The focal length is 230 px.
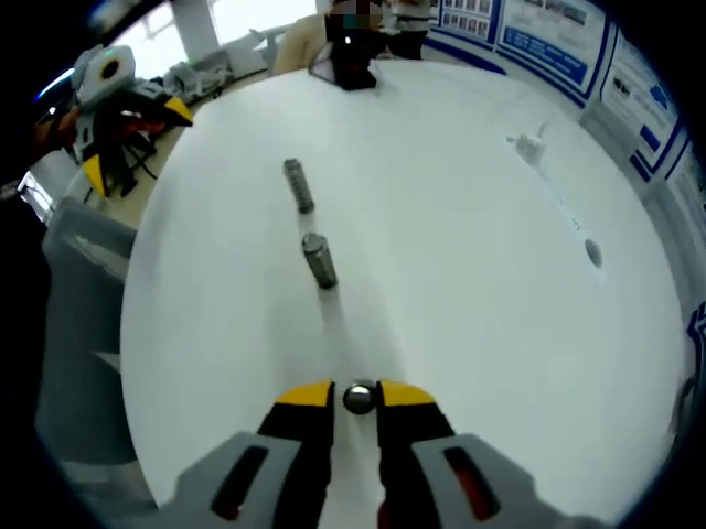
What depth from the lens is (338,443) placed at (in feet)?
0.412

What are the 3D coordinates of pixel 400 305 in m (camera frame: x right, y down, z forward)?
(0.032, 0.024, 0.165)

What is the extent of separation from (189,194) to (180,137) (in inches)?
10.82

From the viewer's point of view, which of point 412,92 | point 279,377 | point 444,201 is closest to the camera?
point 279,377

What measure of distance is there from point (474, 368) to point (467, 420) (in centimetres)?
4.0

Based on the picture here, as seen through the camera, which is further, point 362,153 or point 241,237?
point 362,153

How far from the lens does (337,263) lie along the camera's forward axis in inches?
7.17

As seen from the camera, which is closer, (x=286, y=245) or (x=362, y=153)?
(x=286, y=245)

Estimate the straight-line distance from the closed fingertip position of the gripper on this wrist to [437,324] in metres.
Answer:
0.068

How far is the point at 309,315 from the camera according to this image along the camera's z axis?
16.5cm

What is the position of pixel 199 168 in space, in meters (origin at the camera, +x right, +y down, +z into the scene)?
(-0.235, -0.156, 0.259)

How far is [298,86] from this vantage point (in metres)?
0.364

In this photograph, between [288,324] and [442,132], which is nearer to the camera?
[288,324]

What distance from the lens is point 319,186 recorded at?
219mm

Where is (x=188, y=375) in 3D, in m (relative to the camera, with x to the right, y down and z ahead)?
(-0.145, 0.088, 0.145)

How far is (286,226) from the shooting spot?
200 millimetres

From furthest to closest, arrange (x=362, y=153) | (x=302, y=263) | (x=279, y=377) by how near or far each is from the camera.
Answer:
1. (x=362, y=153)
2. (x=302, y=263)
3. (x=279, y=377)

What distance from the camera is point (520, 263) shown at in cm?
17.5

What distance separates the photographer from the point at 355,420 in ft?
0.436

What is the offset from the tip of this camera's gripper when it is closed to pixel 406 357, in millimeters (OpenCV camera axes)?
(30, -3, 24)

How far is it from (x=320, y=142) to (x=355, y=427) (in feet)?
0.973

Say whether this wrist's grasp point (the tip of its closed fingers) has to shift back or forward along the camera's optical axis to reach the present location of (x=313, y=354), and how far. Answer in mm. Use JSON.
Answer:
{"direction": "forward", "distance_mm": 28}

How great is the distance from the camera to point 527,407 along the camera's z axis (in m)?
0.123

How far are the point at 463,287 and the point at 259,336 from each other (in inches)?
6.39

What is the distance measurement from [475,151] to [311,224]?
0.754 feet

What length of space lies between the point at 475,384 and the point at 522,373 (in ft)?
0.146

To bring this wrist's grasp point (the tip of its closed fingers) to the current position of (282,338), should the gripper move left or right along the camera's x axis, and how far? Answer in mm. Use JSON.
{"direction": "left", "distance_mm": 58}
